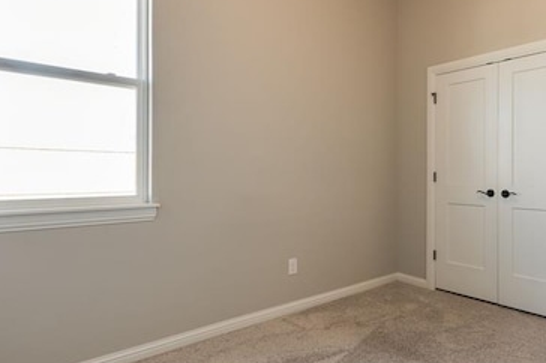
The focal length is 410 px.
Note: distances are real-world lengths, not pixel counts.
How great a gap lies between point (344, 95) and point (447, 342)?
2.16m

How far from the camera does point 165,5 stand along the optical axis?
267 centimetres

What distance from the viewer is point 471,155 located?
3.29 metres

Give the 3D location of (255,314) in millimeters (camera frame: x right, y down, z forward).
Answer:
(-94, 962, 3085)

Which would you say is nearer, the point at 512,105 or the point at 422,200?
the point at 512,105

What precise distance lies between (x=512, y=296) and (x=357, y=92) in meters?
2.19

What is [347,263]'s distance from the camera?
3.62m

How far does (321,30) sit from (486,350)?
2.70 m

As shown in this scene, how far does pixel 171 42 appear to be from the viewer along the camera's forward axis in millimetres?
2698

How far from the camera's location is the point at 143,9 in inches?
104

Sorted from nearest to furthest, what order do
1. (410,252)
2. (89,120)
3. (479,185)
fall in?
(89,120), (479,185), (410,252)

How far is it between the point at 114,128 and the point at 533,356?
2847 mm

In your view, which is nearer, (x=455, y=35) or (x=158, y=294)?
(x=158, y=294)

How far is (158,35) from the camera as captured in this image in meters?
2.65

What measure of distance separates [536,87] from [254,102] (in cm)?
214

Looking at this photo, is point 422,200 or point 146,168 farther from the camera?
point 422,200

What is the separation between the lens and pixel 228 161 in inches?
116

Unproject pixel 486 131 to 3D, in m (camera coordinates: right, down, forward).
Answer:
(1.81, -0.43, 3.15)

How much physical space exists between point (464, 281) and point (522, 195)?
95 cm

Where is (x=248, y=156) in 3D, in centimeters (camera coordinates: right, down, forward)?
(-15, -18, 303)

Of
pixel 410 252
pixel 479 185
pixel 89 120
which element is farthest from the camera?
pixel 410 252

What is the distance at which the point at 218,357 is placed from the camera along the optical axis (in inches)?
101

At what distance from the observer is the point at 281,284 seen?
3221 mm
